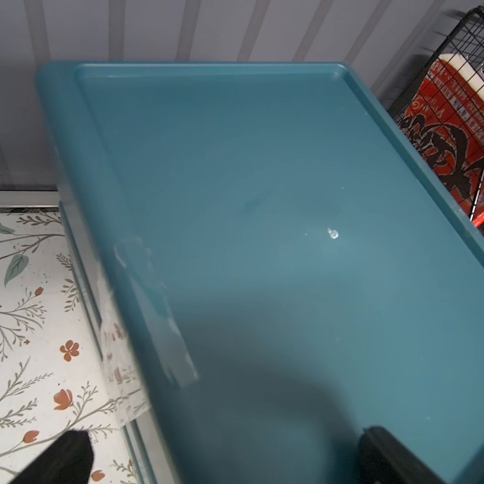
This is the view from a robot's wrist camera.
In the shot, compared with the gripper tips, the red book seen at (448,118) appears higher.
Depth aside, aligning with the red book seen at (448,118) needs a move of 23.1 cm to the right and 7.4 cm up.
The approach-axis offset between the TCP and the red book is 27.8 cm.
